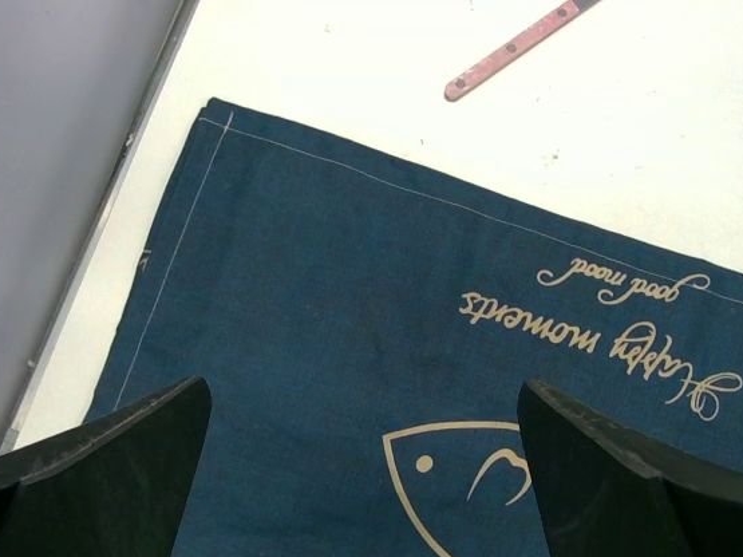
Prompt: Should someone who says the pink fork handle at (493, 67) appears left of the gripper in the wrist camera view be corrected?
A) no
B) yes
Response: B) yes

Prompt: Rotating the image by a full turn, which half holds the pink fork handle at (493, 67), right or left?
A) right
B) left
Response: A) right

